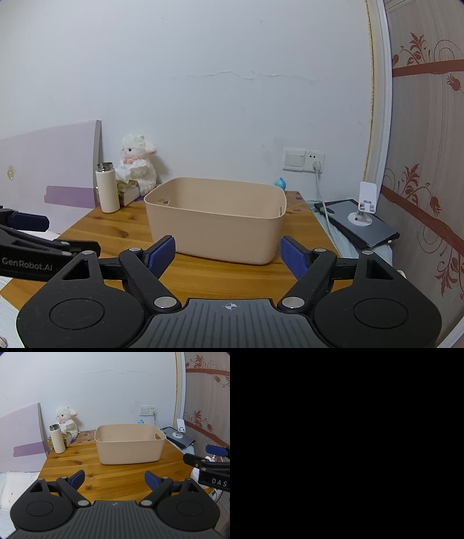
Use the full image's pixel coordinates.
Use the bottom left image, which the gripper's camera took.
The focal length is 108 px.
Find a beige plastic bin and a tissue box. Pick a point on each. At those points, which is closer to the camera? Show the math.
Beige plastic bin: at (129, 449), depth ≈ 40.8 cm
Tissue box: at (67, 438), depth ≈ 60.7 cm
Compare the depths: 40.8 < 60.7
Closer: beige plastic bin
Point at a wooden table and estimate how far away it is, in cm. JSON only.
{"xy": [75, 461], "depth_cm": 48.5}
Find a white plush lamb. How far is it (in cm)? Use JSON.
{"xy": [67, 421], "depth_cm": 64.5}
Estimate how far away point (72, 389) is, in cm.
64.8
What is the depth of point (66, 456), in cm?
51.7
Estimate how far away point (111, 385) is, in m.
0.702
